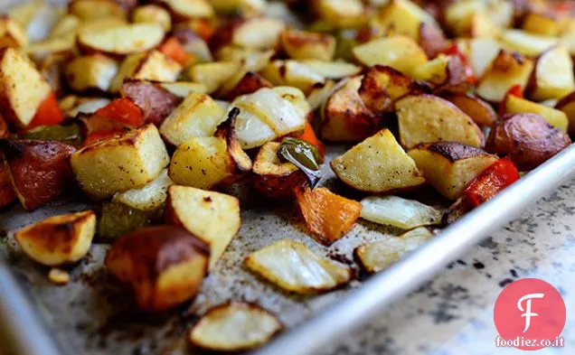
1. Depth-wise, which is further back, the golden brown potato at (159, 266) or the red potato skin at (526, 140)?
red potato skin
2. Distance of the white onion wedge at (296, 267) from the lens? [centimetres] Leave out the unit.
32.6
